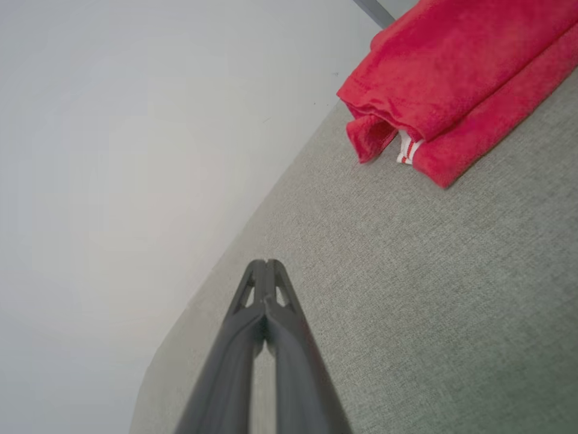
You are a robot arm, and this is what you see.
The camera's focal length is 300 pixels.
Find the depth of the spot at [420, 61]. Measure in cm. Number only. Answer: 19.8
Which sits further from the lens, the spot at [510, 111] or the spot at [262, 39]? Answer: spot at [262, 39]
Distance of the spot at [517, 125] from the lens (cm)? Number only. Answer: 16.0
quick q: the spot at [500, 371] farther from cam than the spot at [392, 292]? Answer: Nope.
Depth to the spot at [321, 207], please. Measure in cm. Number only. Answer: 27.8
